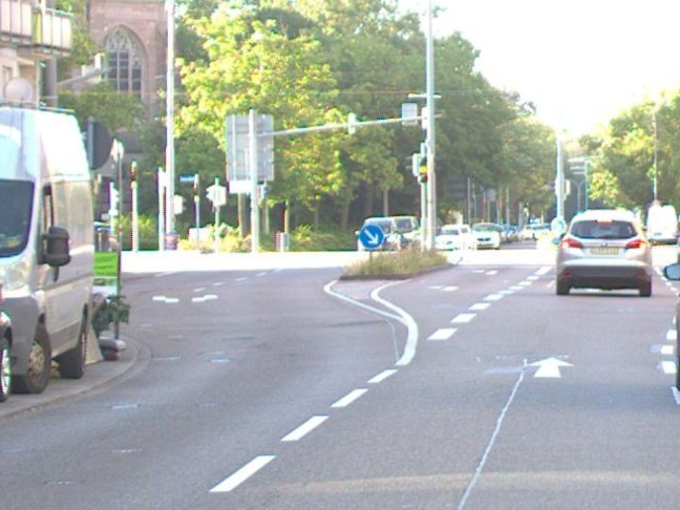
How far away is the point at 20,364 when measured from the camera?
99.8 ft

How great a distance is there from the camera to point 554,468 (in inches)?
833

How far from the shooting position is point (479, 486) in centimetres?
1986

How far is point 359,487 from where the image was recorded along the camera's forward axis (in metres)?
20.2

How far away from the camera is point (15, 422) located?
2850 cm
